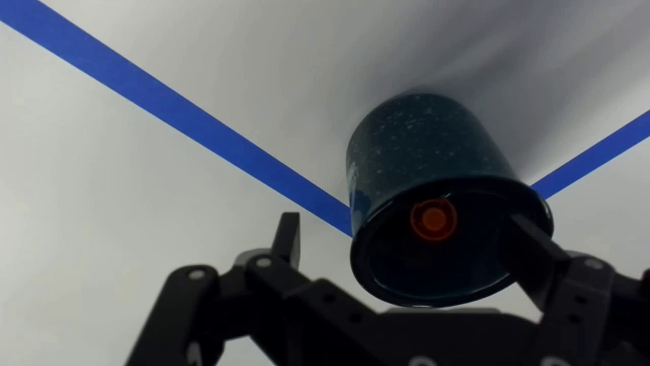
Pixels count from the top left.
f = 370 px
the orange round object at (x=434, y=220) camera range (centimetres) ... 16.1
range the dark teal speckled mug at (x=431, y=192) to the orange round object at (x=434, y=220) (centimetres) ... 1.6
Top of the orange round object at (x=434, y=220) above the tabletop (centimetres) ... 11.3
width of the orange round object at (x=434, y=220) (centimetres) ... 2.0
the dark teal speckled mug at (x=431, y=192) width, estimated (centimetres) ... 10.0
